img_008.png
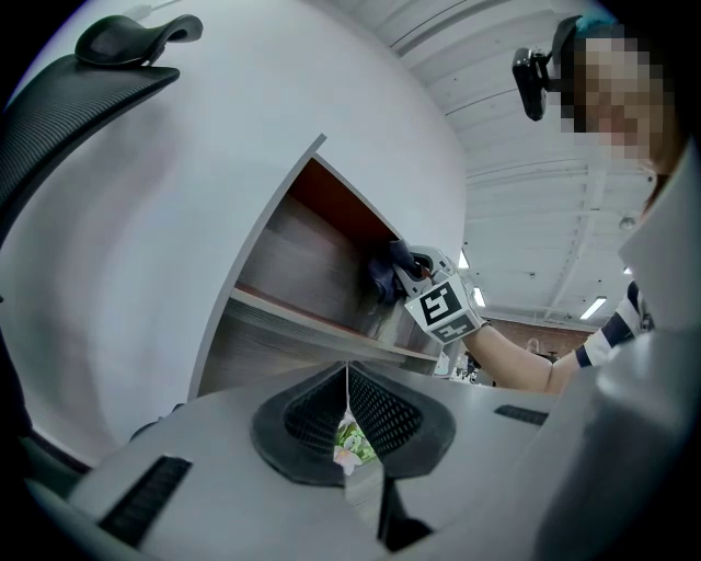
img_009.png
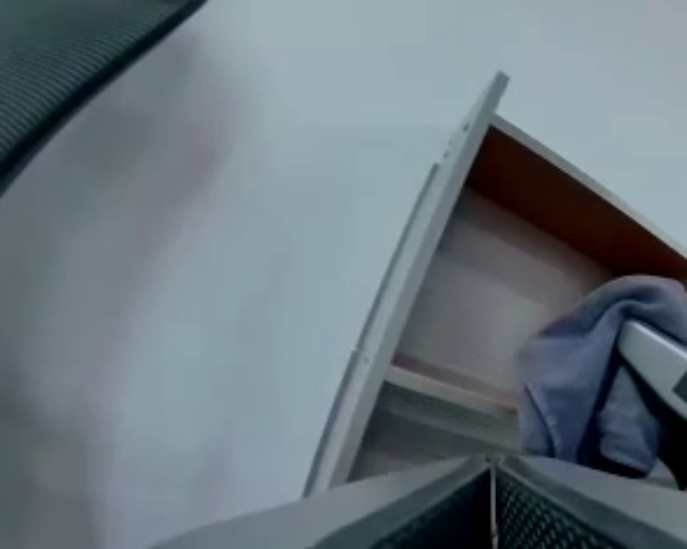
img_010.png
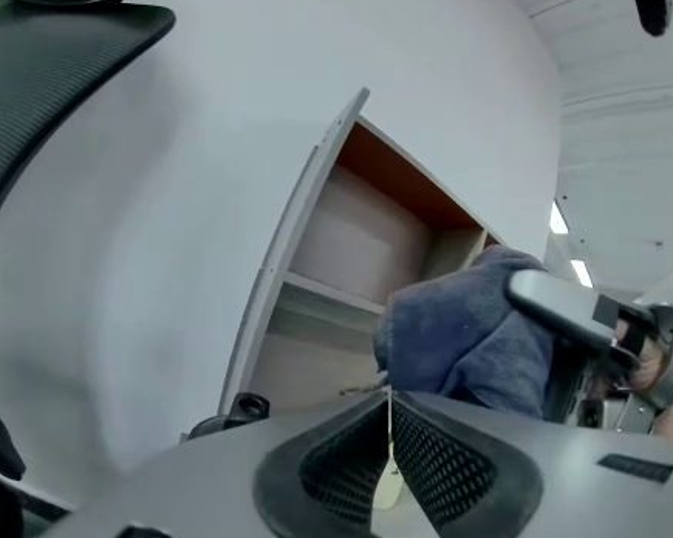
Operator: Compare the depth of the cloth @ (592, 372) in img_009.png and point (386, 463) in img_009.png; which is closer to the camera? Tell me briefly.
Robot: Looks like the cloth @ (592, 372) in img_009.png.
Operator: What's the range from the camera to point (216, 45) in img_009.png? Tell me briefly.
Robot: Roughly 0.398 m from the viewpoint.
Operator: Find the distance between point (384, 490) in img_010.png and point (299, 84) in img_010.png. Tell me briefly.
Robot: 0.718 m or so.
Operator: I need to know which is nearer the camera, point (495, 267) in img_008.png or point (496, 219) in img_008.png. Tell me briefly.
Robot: Point (496, 219) in img_008.png, by the look of it.
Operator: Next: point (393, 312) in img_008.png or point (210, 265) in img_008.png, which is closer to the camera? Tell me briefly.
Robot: Point (210, 265) in img_008.png is closest.
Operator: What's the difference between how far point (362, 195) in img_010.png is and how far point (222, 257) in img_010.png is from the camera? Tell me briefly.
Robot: Just about 0.070 m.
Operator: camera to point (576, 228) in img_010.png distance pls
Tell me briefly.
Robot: 2.021 m or so.
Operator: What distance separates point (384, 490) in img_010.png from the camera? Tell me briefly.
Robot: Maybe 0.298 m.
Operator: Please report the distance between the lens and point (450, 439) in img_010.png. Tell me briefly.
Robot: About 0.060 m from the camera.
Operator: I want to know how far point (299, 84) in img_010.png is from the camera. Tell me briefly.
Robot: I'd say 0.361 m.
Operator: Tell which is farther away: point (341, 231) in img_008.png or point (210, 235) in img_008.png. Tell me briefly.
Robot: Point (341, 231) in img_008.png, by depth.
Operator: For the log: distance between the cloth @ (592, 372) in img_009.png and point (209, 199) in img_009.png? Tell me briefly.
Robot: Close to 0.385 m.
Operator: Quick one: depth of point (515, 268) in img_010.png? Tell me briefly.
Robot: 0.130 m.
